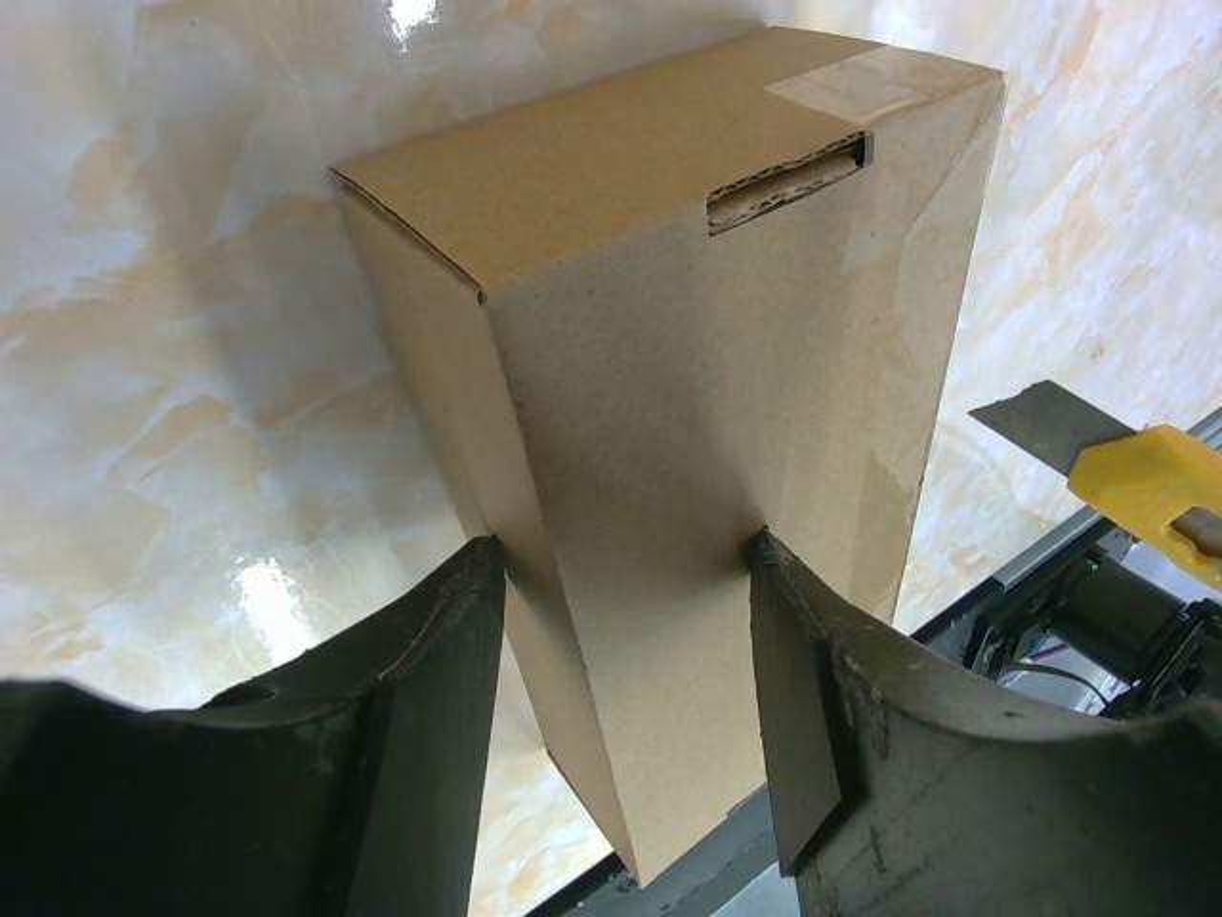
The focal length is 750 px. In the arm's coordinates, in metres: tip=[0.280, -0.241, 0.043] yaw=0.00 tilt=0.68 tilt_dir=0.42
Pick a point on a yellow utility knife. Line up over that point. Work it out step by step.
Yellow utility knife: at (1152, 478)
Going straight down, the gripper lands at: (625, 555)
Gap right in the image ~ 0.072 m
Gap up in the image ~ 0.022 m
Image right, in the arm's axes = (cos(yaw), sin(yaw)) = (cos(0.00), sin(0.00)) = (1.000, 0.000)
Image up, in the arm's axes = (-sin(yaw), cos(yaw)) = (0.000, 1.000)
Move = gap right * image right + gap up * image up = 0.072 * (1.000, 0.000) + 0.022 * (0.000, 1.000) = (0.072, 0.022) m
Target = tip + move = (0.280, -0.241) + (0.072, 0.022) = (0.352, -0.219) m
Distance to move = sqrt(0.072**2 + 0.022**2) = 0.075 m
Lined up before the move (within 0.02 m)? 0.075 >= 0.02, so no
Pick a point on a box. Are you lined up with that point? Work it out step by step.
Box: at (669, 285)
Going straight down, the gripper lands at: (625, 555)
Gap right in the image ~ -0.009 m (as if seen from straight overhead; perspective puts the point's pixel right of the landing spot)
Gap up in the image ~ 0.066 m
Image right, in the arm's axes = (cos(yaw), sin(yaw)) = (cos(0.00), sin(0.00)) = (1.000, 0.000)
Image up, in the arm's axes = (-sin(yaw), cos(yaw)) = (0.000, 1.000)
Move = gap right * image right + gap up * image up = -0.009 * (1.000, 0.000) + 0.066 * (0.000, 1.000) = (-0.009, 0.066) m
Target = tip + move = (0.280, -0.241) + (-0.009, 0.066) = (0.271, -0.175) m
Distance to move = sqrt((-0.009)**2 + 0.066**2) = 0.067 m
Lined up (within 0.02 m)? 0.067 >= 0.02, so no
